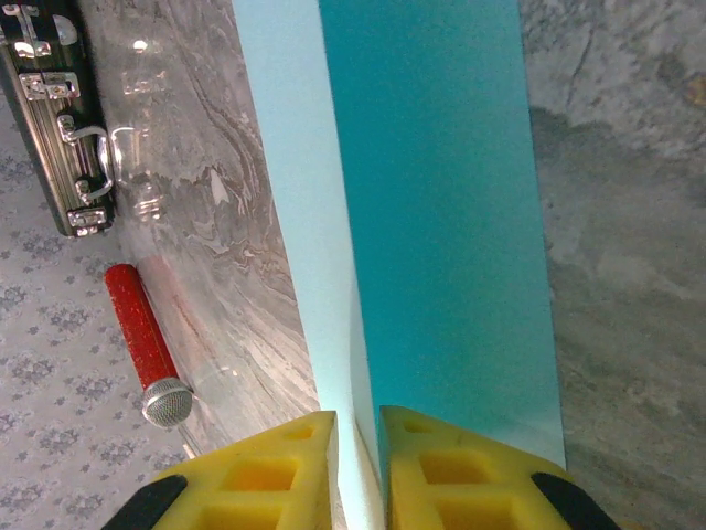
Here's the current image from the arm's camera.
camera distance the point at (41, 256) minus the point at (217, 184) (meters): 0.415
nearest to cam (the point at (536, 287)|the point at (234, 317)): point at (536, 287)
farther object (the point at (405, 303) | the point at (83, 66)): point at (83, 66)
depth of the point at (275, 491) (meters): 0.060
